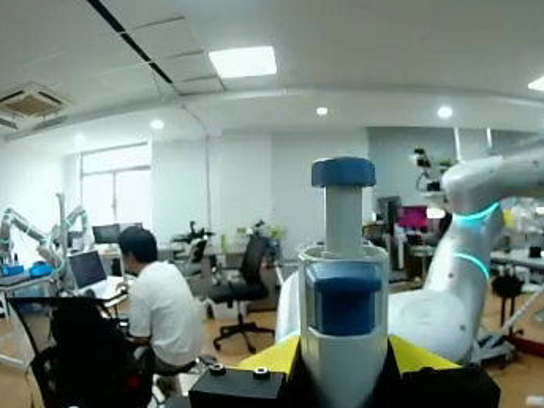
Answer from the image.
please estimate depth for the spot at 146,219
18.0 ft
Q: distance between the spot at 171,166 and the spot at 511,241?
17.9 ft
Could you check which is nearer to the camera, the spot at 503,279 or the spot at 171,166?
The spot at 503,279
